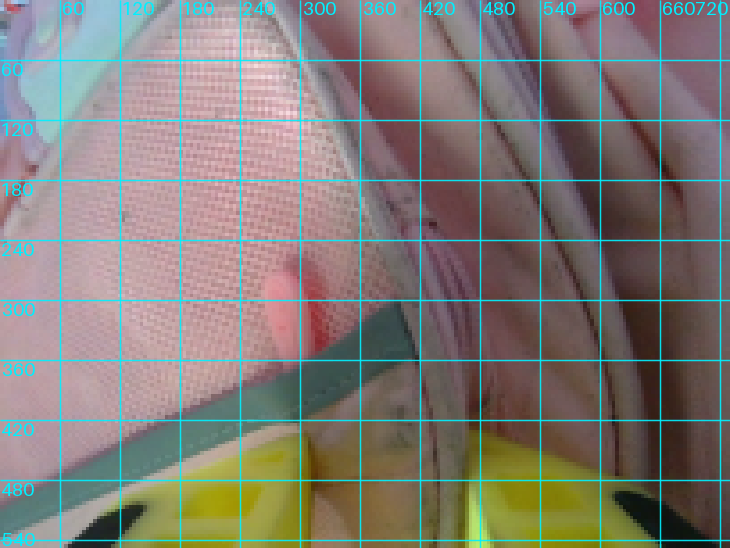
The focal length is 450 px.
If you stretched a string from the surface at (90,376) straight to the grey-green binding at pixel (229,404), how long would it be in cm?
5.2 centimeters

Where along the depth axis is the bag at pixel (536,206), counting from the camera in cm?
9.3 centimeters

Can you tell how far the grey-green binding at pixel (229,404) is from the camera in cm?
9.1 centimeters

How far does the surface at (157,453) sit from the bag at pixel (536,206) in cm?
10.1 centimeters

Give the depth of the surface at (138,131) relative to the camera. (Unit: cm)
10.1 centimeters

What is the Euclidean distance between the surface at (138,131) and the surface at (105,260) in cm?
3.3 centimeters

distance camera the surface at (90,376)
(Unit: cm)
11.6 centimeters

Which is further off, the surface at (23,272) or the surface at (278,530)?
the surface at (23,272)

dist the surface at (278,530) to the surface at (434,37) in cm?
9.6 centimeters

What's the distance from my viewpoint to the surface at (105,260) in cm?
11.0 centimeters

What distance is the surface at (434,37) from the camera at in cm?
9.4 centimeters

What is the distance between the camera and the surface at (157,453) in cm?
10.1 centimeters

